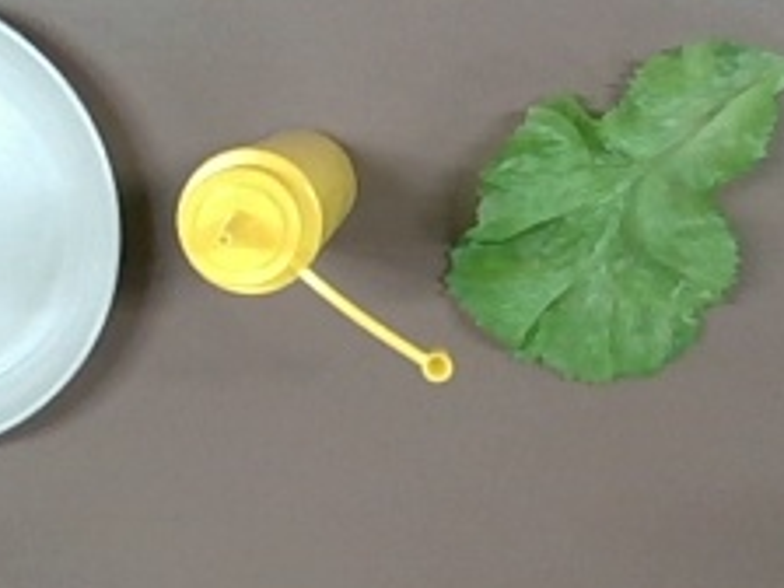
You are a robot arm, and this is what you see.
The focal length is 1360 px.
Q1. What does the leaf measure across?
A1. about 10.2 centimeters

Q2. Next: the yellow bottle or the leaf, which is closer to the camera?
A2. the yellow bottle

